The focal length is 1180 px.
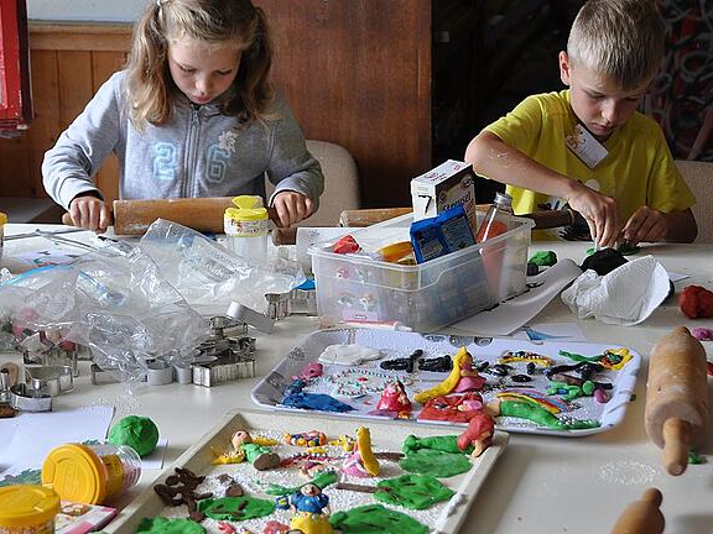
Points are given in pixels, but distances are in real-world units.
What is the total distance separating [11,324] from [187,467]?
1.56ft

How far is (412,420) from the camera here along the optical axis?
1.34 metres

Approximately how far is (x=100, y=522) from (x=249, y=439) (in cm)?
23

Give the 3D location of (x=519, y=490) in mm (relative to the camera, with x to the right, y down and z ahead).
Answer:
(162, 223, 1181)

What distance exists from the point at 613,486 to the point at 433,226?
534mm

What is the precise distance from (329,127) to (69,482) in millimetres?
1936

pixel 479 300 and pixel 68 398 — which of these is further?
pixel 479 300

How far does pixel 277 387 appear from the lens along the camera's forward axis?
146cm

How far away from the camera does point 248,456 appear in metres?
1.25

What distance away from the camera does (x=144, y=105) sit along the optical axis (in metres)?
2.35

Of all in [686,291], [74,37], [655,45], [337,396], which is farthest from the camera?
[74,37]

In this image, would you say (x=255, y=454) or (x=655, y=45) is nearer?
(x=255, y=454)

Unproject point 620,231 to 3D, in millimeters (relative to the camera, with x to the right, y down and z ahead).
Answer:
(450, -60, 2018)

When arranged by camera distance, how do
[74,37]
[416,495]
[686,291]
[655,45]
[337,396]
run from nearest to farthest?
[416,495]
[337,396]
[686,291]
[655,45]
[74,37]

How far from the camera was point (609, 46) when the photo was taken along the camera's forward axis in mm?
2102

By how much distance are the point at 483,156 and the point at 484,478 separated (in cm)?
109

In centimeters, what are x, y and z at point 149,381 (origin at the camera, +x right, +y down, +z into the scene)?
(-26, 14, 147)

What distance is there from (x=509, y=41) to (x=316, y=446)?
108 inches

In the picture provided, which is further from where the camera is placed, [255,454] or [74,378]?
[74,378]

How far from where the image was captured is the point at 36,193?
351 cm

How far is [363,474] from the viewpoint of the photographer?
1210 mm

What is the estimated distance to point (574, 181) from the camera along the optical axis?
205cm

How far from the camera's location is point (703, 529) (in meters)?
1.09
